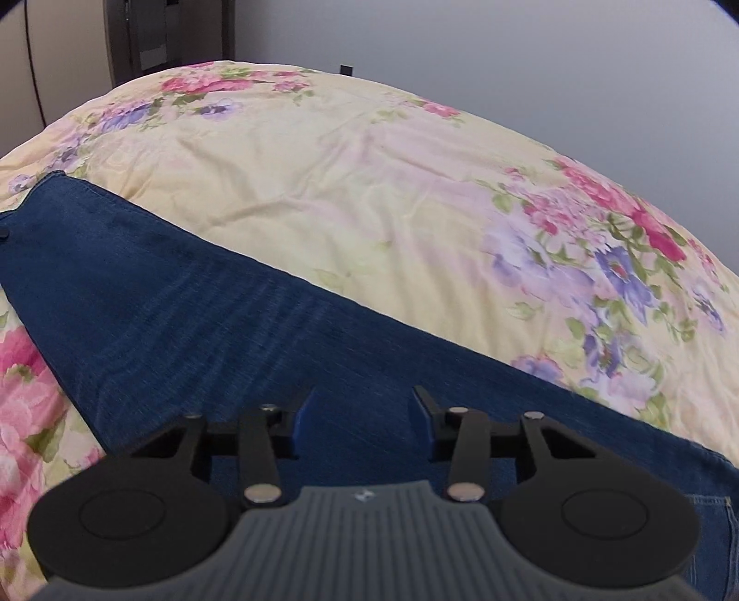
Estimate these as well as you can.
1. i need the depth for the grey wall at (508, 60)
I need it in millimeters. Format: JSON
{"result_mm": 1122}
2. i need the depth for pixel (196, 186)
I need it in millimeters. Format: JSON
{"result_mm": 326}
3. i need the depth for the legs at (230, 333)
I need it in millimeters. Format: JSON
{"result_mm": 232}
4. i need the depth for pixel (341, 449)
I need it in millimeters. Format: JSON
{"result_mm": 190}
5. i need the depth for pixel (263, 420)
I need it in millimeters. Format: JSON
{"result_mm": 89}
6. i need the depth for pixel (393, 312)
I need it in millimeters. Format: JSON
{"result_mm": 260}
